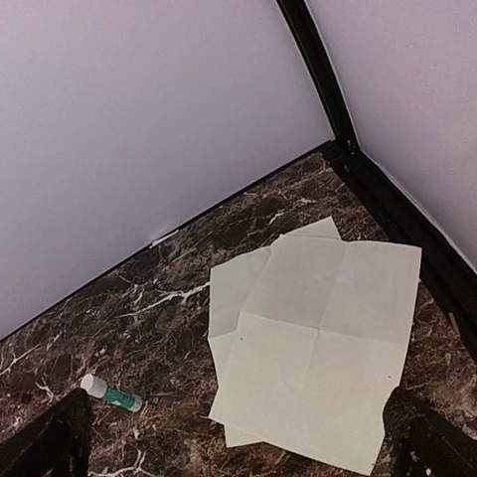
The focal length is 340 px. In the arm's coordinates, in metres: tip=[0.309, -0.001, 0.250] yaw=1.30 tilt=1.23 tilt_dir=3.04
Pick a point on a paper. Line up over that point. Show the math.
Paper: pixel (313, 368)
Where the gripper would land: (356, 459)
Offset right in the picture ≈ -0.031 m
Offset up in the picture ≈ 0.099 m
Picture right, in the arm's axes = (cos(yaw), sin(yaw)) = (cos(1.30), sin(1.30)) = (0.267, 0.964)
Picture up, in the arm's axes = (-sin(yaw), cos(yaw)) = (-0.964, 0.267)
Move = offset right · picture right + offset up · picture up = -0.031 · (0.267, 0.964) + 0.099 · (-0.964, 0.267) = (-0.104, -0.003) m
Goal = tip + move = (0.309, -0.001) + (-0.104, -0.003) = (0.205, -0.004) m
Distance to move = √((-0.104)² + (-0.003)²) = 0.104 m
Already lined up (within 0.02 m)? 0.104 ≥ 0.02, so no
